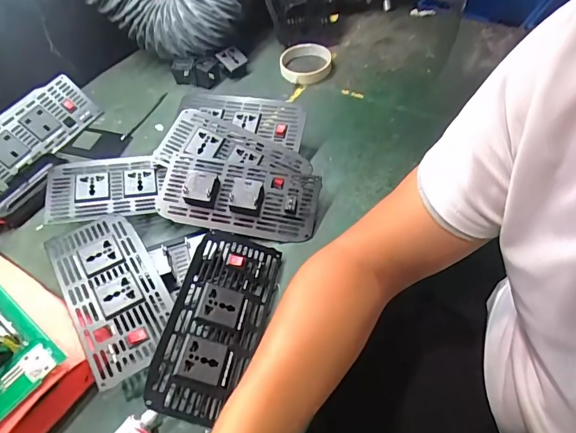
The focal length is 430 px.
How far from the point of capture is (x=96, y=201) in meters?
0.508

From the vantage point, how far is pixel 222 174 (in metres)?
0.526

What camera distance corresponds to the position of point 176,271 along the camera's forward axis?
0.483m

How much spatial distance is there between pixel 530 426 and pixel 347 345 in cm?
18.9

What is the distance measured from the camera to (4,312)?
1.322 feet

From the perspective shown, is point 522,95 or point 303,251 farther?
point 303,251

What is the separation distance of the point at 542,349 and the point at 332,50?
55.8 centimetres

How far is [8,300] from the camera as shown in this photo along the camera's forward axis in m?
0.422

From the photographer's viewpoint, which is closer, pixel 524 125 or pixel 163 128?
pixel 524 125

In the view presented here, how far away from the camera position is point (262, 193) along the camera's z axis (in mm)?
504

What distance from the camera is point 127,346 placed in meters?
0.407

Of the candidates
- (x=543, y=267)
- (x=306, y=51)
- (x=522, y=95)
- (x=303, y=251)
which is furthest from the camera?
(x=306, y=51)

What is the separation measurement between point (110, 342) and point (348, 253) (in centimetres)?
24.2

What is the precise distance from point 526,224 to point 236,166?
0.339m

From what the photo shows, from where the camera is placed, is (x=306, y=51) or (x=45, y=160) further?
(x=306, y=51)

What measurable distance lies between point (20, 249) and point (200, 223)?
0.228m

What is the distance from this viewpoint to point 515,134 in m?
0.268

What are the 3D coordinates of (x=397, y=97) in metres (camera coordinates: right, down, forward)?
(0.164, -0.179, 0.645)

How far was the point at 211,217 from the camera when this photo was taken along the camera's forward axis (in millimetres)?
510

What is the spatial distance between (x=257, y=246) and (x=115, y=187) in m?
0.196

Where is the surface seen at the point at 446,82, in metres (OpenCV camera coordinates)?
(0.239, -0.201, 0.645)

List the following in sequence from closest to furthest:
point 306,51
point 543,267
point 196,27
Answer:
1. point 543,267
2. point 196,27
3. point 306,51

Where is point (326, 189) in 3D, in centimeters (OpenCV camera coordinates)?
(4.8, -3.3, 53.1)
